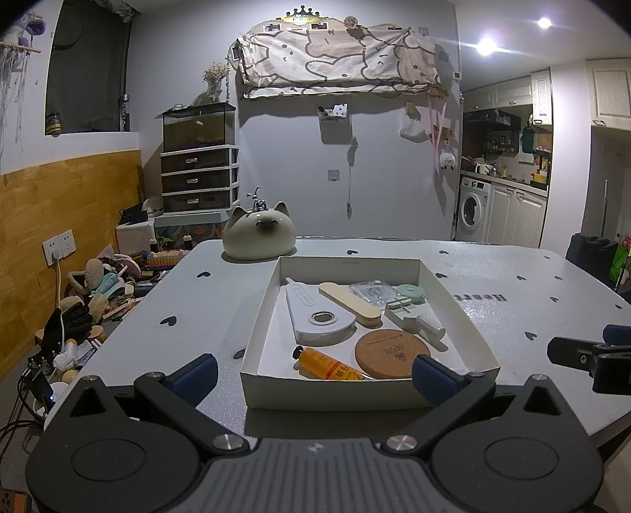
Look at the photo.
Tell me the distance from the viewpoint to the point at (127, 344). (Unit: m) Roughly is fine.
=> About 0.37 m
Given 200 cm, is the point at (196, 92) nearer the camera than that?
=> Yes
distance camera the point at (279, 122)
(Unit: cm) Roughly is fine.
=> About 127 cm
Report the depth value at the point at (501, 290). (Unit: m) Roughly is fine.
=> About 0.54 m
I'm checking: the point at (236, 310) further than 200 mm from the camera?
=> Yes
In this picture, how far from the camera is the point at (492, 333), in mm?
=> About 404 mm
